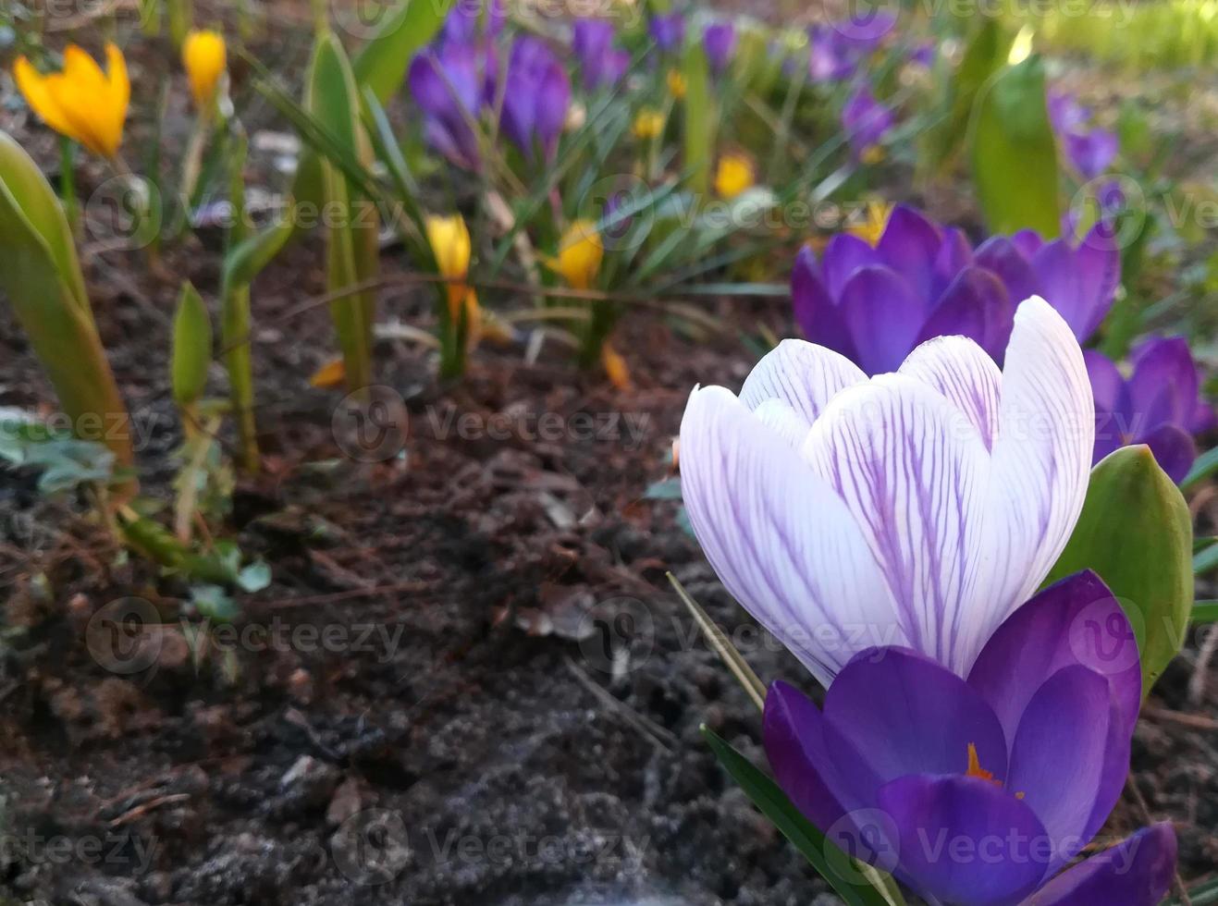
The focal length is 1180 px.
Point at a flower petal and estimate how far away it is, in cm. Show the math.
Location: (1033, 464)
Edge pixels: (967, 665), (1059, 314)
Apparent size = √((1059 - 967)² + (665 - 314)²) = 363 px
True size ≈ 4.6 cm
Depth = focal length × true size / apparent size = 1180 × 4.6 / 363 = 15.0 cm
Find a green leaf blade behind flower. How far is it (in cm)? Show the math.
Location: (1138, 551)
Edge pixels: (1116, 451), (1162, 670)
Apparent size = √((1162 - 1116)² + (670 - 451)²) = 224 px
True size ≈ 3.3 cm
Depth = focal length × true size / apparent size = 1180 × 3.3 / 224 = 17.4 cm
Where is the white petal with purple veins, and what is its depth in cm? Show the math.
Location: (781, 536)
Edge pixels: (691, 397), (859, 648)
Apparent size = √((859 - 691)² + (648 - 397)²) = 302 px
True size ≈ 3.9 cm
Depth = focal length × true size / apparent size = 1180 × 3.9 / 302 = 15.2 cm
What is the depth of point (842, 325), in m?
0.215
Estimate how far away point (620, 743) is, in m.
0.260
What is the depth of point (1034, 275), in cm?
21.8
